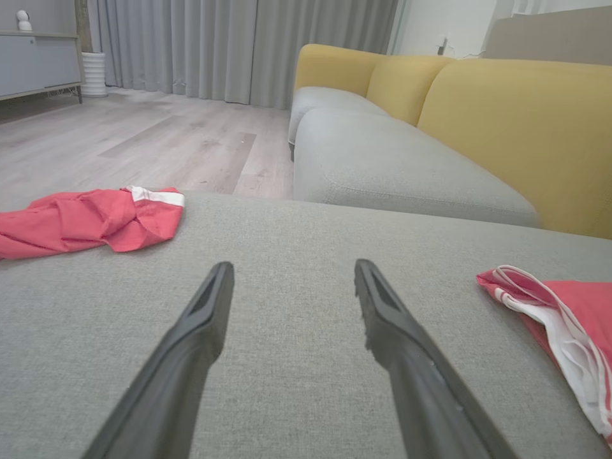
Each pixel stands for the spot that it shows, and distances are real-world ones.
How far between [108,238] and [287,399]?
24.2 cm

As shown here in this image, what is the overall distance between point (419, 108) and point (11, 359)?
6.121 feet

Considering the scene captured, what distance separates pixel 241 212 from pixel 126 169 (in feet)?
4.237

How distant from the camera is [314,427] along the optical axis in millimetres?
188

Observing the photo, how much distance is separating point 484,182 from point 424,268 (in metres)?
0.604

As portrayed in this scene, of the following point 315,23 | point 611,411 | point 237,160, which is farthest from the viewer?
point 315,23

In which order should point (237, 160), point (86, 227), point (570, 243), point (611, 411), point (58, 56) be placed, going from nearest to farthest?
point (611, 411) < point (86, 227) < point (570, 243) < point (237, 160) < point (58, 56)

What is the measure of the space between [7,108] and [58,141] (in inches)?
39.10

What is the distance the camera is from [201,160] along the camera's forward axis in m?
1.708

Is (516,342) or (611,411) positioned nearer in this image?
(611,411)

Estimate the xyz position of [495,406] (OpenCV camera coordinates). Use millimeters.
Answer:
(134, 126, 217)

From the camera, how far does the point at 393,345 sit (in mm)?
76

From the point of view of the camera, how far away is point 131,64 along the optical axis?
3.369m

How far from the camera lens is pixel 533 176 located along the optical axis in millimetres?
862

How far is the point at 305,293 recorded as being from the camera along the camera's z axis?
0.938ft

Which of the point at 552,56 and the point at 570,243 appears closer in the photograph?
the point at 570,243

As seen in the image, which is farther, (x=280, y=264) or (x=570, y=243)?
(x=570, y=243)

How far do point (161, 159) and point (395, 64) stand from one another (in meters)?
1.623

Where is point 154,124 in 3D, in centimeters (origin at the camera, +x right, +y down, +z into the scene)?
(-110.8, -76.8, 225.1)

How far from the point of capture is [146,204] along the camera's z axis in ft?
1.149

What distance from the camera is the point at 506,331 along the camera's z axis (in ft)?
0.911

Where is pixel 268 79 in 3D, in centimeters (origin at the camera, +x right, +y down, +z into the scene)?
(-43.0, -168.9, 354.9)

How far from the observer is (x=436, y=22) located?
232.5 cm
